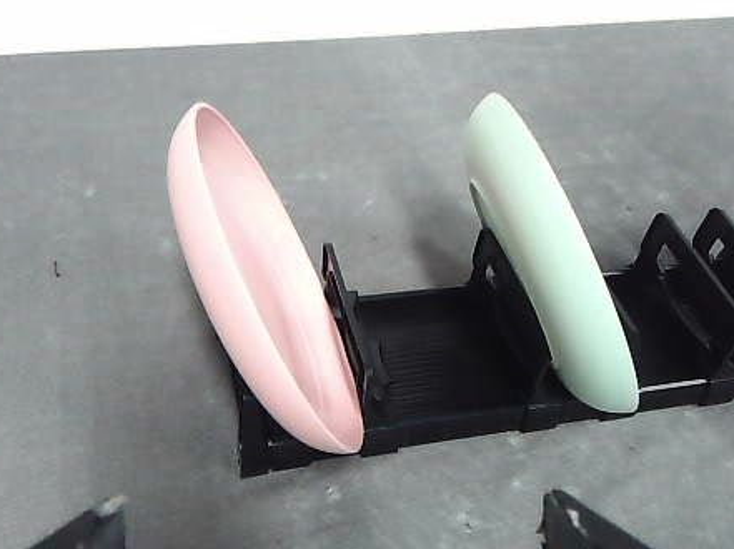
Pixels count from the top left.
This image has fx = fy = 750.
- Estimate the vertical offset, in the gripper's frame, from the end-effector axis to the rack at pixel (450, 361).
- down 120 millimeters
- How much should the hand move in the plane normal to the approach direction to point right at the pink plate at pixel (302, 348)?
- left 20 millimeters; down 83 millimeters
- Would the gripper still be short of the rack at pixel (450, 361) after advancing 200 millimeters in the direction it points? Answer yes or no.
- yes
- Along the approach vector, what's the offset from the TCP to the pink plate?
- approximately 288 millimeters
